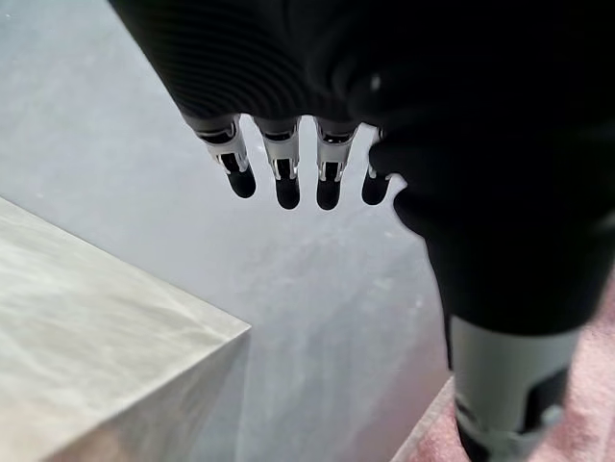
Between the spot at (194, 113) and the spot at (480, 366), the lens is nearest to the spot at (480, 366).
Between the spot at (191, 388) and the spot at (489, 367), the lens is nearest to the spot at (489, 367).
Between the spot at (217, 179) and the spot at (533, 442), the lens is nearest to the spot at (533, 442).
The distance from the camera to the spot at (261, 85) is three inches.
The distance from the spot at (480, 366) to the spot at (191, 388) is six inches.
The actual distance between the spot at (261, 85) and the spot at (194, 113) is close to one inch.
Measured in 3D, the distance from the spot at (489, 367) to the spot at (217, 179) is thirteen inches.
